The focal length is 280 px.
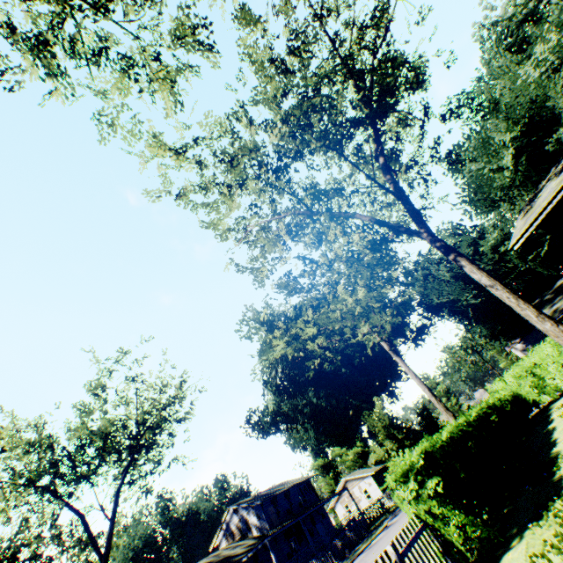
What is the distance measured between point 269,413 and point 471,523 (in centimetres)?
3626

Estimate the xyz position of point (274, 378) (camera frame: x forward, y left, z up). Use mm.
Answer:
(37094, 985, -12809)

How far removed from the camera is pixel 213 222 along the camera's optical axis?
41.9ft

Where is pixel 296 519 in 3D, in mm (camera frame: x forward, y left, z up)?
(29797, -1630, -25188)

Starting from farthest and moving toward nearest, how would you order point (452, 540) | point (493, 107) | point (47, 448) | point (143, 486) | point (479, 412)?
point (143, 486), point (493, 107), point (47, 448), point (479, 412), point (452, 540)

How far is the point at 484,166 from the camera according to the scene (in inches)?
1025

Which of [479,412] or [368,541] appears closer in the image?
[479,412]

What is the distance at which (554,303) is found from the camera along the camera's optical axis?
2269 centimetres

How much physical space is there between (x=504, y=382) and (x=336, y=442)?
79.5 ft

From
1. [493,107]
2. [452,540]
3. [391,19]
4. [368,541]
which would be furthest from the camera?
[493,107]

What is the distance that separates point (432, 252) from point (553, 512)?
79.7 feet

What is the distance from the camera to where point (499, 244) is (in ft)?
142

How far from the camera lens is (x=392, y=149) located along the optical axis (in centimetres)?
1576

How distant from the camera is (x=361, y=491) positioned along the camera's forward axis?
4850 centimetres

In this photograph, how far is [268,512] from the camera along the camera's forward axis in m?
33.9

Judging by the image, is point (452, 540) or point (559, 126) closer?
point (452, 540)

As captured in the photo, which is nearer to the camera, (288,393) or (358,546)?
(358,546)

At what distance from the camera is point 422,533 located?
20.5 ft

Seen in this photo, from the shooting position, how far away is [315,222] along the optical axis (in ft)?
58.7

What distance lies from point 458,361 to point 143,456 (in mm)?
63994

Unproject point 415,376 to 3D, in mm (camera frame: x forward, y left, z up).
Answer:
(24859, -11847, -8351)

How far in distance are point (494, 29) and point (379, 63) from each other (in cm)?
2808

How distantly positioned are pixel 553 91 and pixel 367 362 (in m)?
35.8
